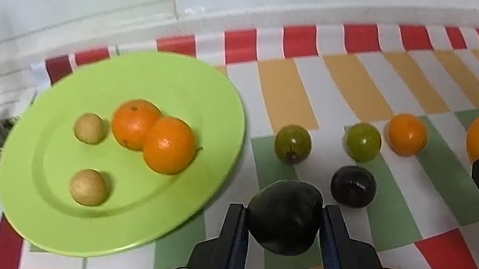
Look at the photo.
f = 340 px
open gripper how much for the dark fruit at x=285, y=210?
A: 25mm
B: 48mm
A
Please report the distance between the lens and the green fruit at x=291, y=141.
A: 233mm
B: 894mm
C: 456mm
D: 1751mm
A
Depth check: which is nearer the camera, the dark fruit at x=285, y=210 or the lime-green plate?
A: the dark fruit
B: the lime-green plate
A
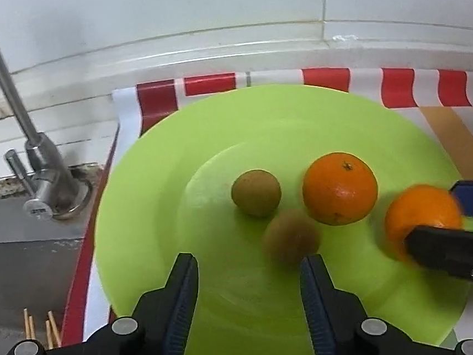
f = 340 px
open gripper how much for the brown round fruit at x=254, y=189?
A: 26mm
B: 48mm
A
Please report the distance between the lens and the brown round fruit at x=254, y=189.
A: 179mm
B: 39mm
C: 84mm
A
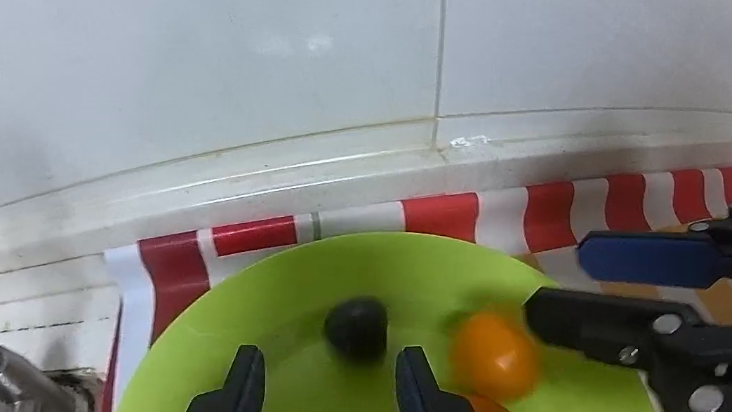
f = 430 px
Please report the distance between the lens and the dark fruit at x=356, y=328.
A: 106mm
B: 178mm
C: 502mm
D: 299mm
B
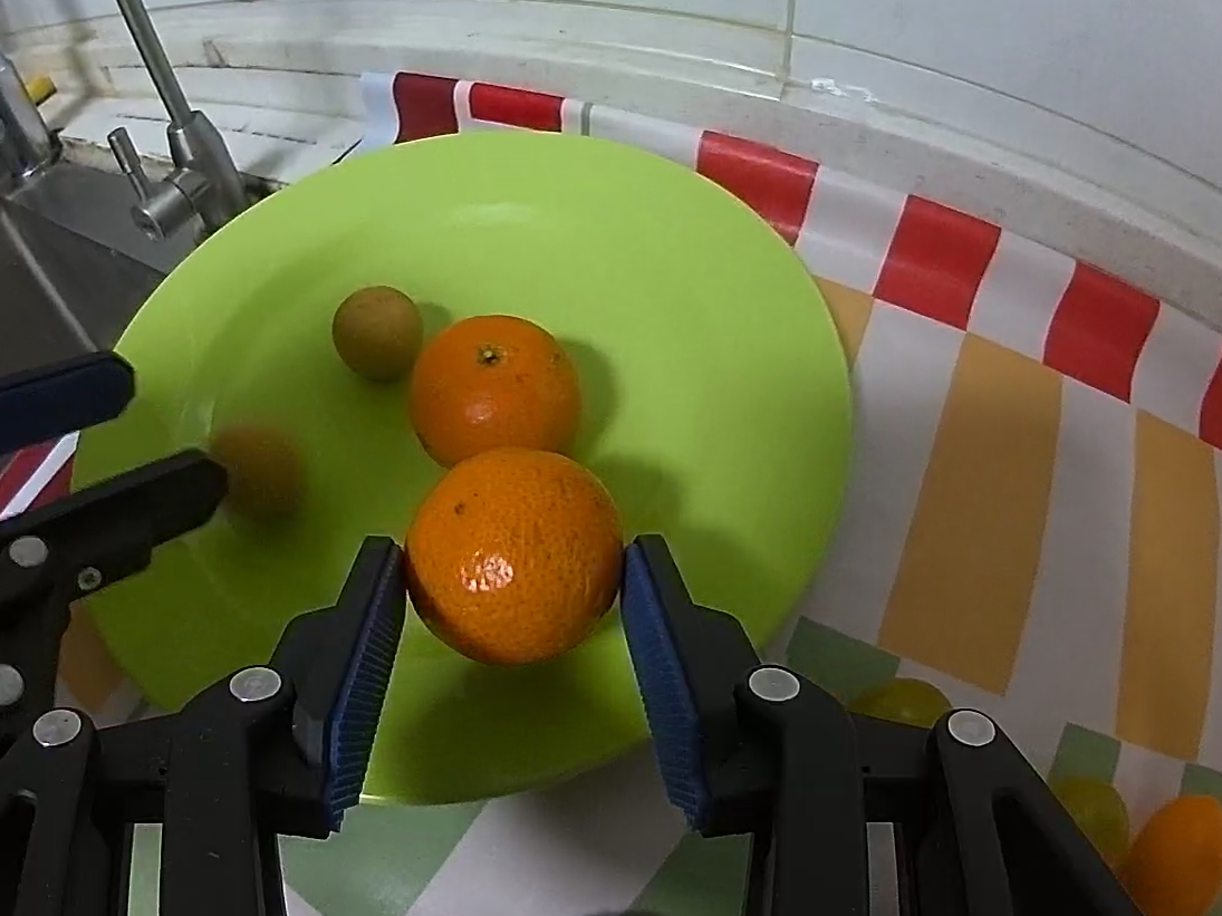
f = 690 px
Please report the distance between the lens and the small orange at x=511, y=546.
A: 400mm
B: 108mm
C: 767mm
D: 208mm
B
